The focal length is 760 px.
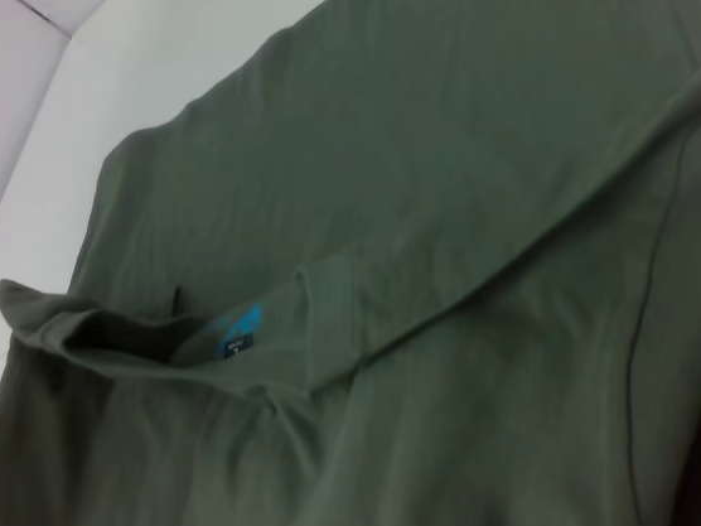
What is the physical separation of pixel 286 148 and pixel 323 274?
13.0cm

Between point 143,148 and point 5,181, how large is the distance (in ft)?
1.42

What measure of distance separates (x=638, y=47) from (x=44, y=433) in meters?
0.40

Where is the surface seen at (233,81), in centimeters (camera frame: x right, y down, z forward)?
(-9.2, -14.3, 60.6)

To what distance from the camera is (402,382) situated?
30.2 cm

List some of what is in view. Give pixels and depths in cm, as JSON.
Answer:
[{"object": "dark olive-green cotton shirt", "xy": [430, 187], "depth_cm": 35.7}]

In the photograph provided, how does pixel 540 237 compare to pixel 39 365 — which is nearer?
pixel 540 237

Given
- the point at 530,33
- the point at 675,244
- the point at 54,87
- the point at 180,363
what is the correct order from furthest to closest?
the point at 54,87 → the point at 180,363 → the point at 530,33 → the point at 675,244

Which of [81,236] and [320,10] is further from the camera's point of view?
[81,236]

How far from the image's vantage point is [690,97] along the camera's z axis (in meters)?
0.27

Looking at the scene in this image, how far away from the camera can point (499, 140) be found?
340 mm

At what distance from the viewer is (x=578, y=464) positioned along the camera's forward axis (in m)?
0.23

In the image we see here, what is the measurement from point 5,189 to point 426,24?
2.513 feet

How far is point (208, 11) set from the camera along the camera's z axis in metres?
0.74

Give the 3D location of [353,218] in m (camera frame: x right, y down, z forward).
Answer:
(0.002, -0.023, 0.391)

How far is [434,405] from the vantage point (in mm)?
282

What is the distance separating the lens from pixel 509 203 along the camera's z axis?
0.31 m

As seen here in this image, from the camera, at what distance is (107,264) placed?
60.8cm
